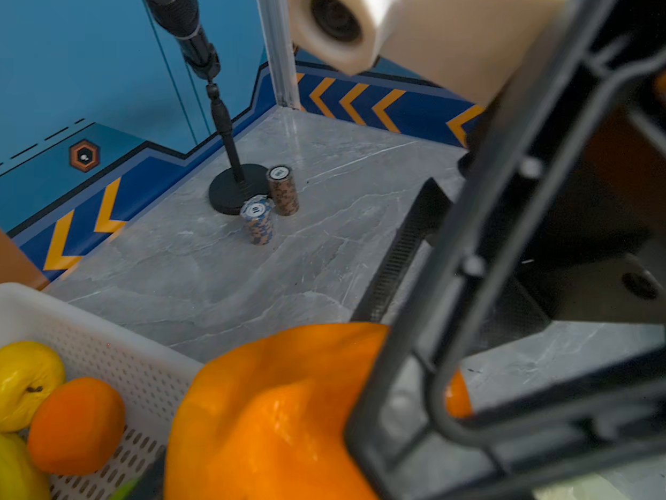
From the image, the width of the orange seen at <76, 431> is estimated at 7.6 centimetres.
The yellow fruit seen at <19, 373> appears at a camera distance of 34.2 centimetres.
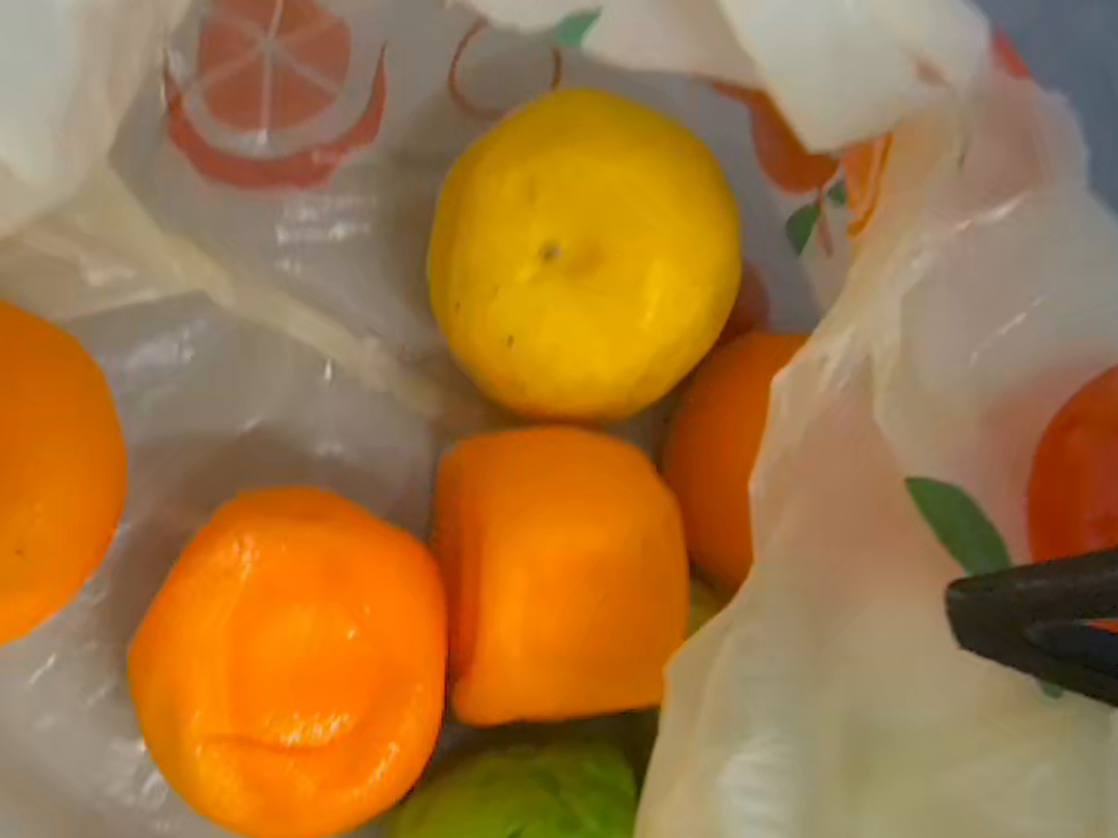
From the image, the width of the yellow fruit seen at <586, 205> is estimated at 6.9 centimetres.
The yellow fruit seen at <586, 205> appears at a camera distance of 24.3 centimetres.
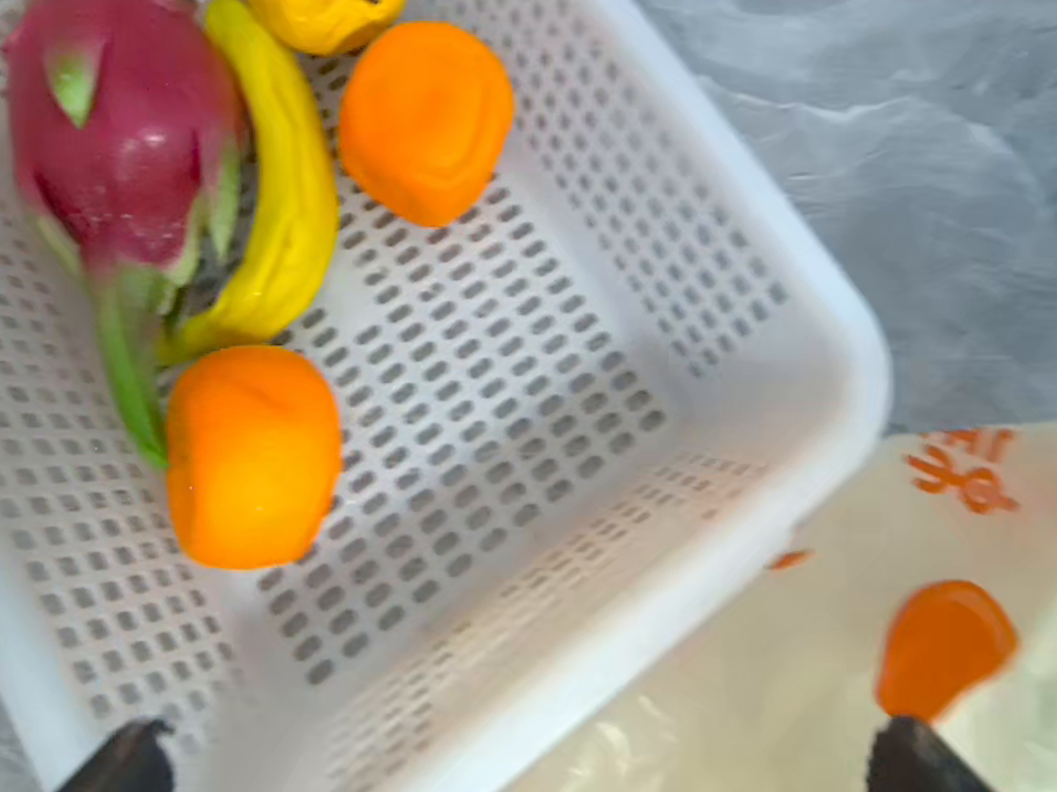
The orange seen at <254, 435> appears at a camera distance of 29.4 centimetres.
